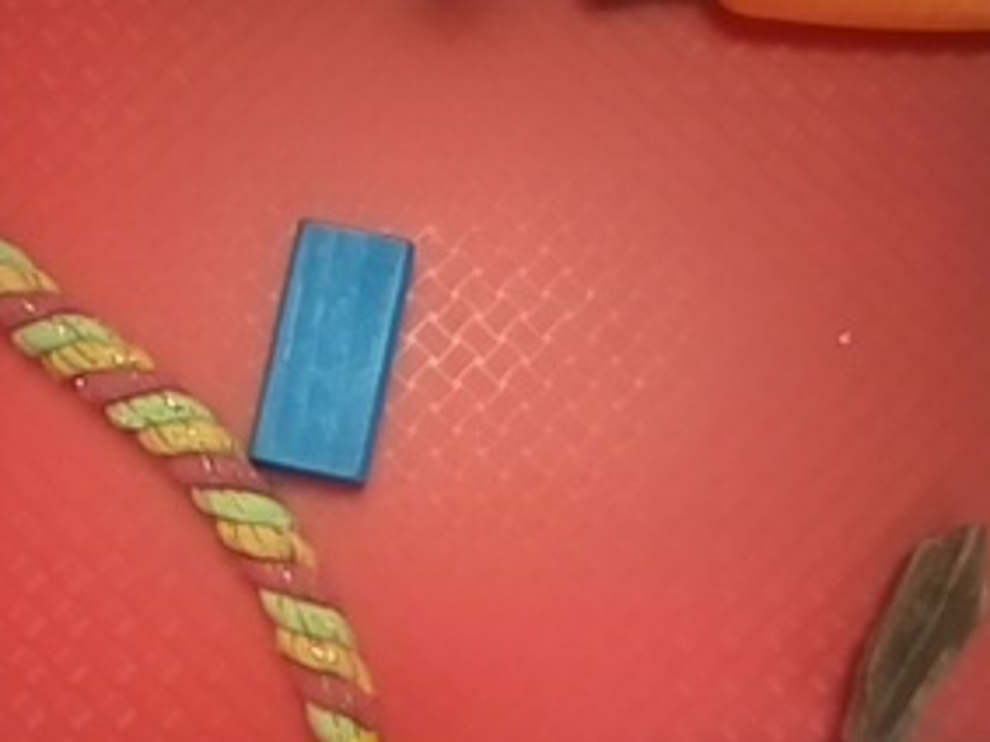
how big is the blue block @ (337, 355) lengthwise
In centimetres, please. Use a full sentence.
Answer: The span of the blue block @ (337, 355) along its longest direction is 6.3 centimeters.
need width of the blue block @ (337, 355)
In centimetres, please. Use a full sentence.
Answer: To fit around the blue block @ (337, 355), the fingers should spread 2.9 centimeters.
How far is the blue block @ (337, 355) from where the picture was taken? In centimetres, please. Use a full sentence.
Answer: The distance from the camera to the blue block @ (337, 355) is 28.7 centimeters.
